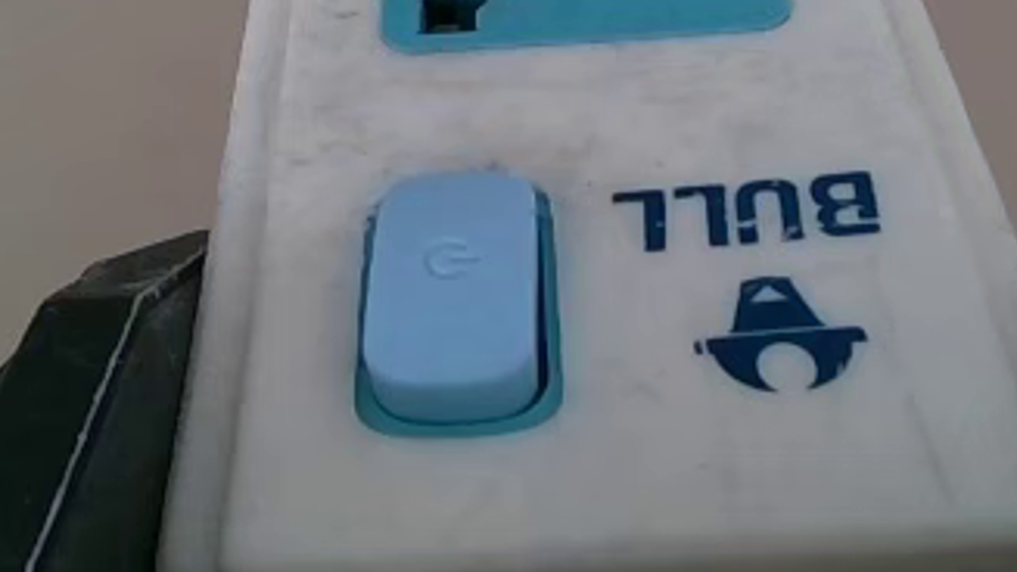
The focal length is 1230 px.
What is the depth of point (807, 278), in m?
0.079
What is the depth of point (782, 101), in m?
0.089
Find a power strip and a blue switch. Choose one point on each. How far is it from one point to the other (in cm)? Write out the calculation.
Power strip: pixel (629, 405), depth: about 7.4 cm
Blue switch: pixel (458, 265), depth: about 7.7 cm
Difference in the image plane: about 1.3 cm
Depth difference = 7.7 - 7.4 = 0.3 cm
Total distance = sqrt(difference in the image plane^2 + depth difference^2) = sqrt(1.3^2 + 0.3^2) = 1.3 cm
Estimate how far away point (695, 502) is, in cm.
7.0
